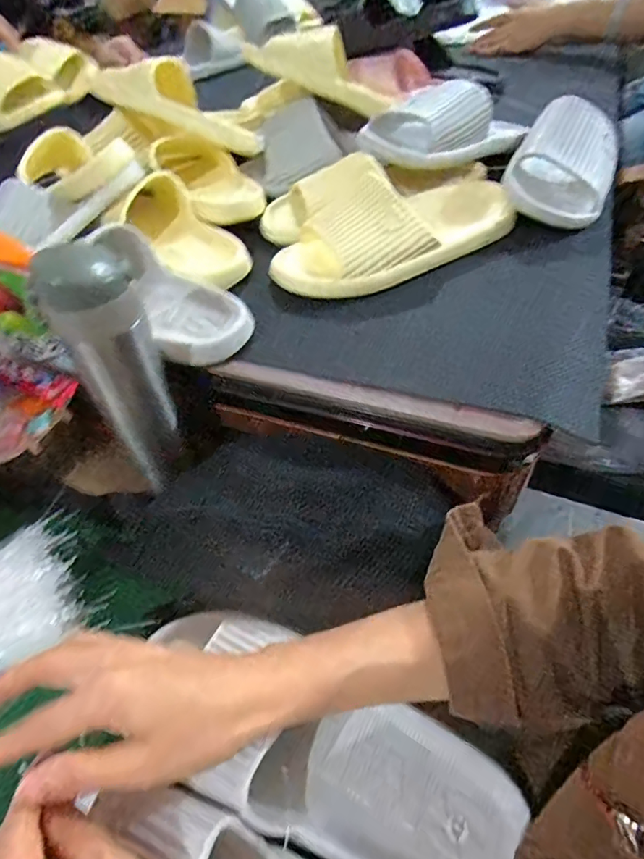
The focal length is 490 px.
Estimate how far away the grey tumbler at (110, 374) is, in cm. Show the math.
Edges: (33, 256), (167, 477)
Real span ~ 21.5 cm
Apparent span = sqrt((167 - 33)**2 + (477 - 256)**2) = 258 px
Distance from the camera = focal length * real span / apparent span = 490 * 21.5 / 258 = 40.8 cm
